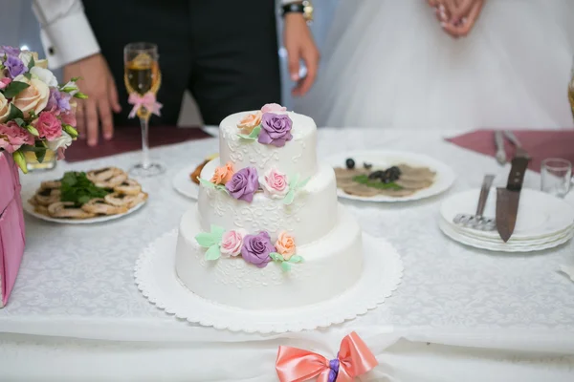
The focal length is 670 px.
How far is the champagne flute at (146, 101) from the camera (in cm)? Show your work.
Opposite edges: (141, 41), (145, 176)
Real size parallel to the image plane ≈ 33.6 cm
Size in the image = sqrt((145 - 141)^2 + (176 - 41)^2) = 135 px
Distance = focal length * real size / size in the image = 670 * 33.6 / 135 = 166.8 cm
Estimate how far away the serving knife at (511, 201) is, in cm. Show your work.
Opposite edges: (521, 148), (501, 239)
Real size parallel to the image plane ≈ 19.4 cm
Size in the image = sqrt((521 - 501)^2 + (239 - 148)^2) = 93 px
Distance = focal length * real size / size in the image = 670 * 19.4 / 93 = 139.8 cm
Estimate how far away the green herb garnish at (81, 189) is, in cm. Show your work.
Opposite edges: (60, 190), (109, 190)
Real size parallel to the image plane ≈ 10.4 cm
Size in the image = 109 - 60 = 49 px
Distance = focal length * real size / size in the image = 670 * 10.4 / 49 = 142.2 cm
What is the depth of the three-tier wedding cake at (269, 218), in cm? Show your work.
Opposite edges: (270, 103), (269, 309)
Real size parallel to the image plane ≈ 33.0 cm
Size in the image = sqrt((270 - 269)^2 + (309 - 103)^2) = 206 px
Distance = focal length * real size / size in the image = 670 * 33.0 / 206 = 107.3 cm
